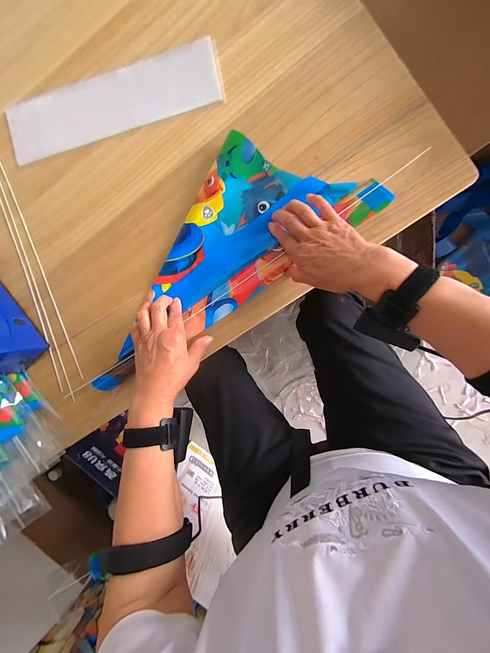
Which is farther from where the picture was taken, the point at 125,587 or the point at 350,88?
the point at 350,88

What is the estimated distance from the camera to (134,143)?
0.396m

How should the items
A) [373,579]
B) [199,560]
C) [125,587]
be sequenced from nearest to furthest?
[373,579] → [125,587] → [199,560]

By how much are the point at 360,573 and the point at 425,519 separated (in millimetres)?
58

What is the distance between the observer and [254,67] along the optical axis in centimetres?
37.1

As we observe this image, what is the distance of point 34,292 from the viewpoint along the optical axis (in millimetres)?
429

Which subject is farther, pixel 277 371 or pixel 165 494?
pixel 277 371

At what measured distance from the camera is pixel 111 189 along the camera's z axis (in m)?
0.407

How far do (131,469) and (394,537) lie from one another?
25.5 centimetres

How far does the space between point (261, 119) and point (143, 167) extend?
195 mm

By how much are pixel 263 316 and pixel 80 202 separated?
1.158 ft

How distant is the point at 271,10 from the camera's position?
0.367 metres

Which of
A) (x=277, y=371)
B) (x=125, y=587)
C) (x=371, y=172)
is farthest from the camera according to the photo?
(x=277, y=371)

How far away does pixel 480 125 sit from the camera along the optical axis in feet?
1.460

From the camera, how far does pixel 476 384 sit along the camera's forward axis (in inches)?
9.21

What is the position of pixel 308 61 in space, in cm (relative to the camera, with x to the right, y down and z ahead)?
(9.1, -38.0, 36.2)

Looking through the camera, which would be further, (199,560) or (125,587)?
(199,560)

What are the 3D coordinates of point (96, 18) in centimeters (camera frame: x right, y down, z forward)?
(-23.3, -48.4, 39.6)

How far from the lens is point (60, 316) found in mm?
425

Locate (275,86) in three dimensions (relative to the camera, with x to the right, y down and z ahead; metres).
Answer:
(0.045, -0.350, 0.368)

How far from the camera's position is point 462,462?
0.326m

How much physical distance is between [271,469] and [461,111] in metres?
0.715

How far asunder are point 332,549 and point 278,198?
0.399 m
